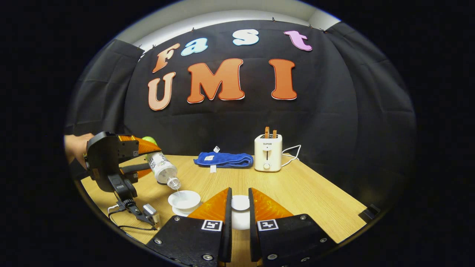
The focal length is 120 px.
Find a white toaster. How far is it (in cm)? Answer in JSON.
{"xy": [267, 152], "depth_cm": 46.5}
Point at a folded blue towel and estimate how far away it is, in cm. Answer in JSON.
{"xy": [224, 160], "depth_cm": 60.2}
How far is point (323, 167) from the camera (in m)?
0.598
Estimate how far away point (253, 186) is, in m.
0.370
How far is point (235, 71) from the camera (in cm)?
59.8
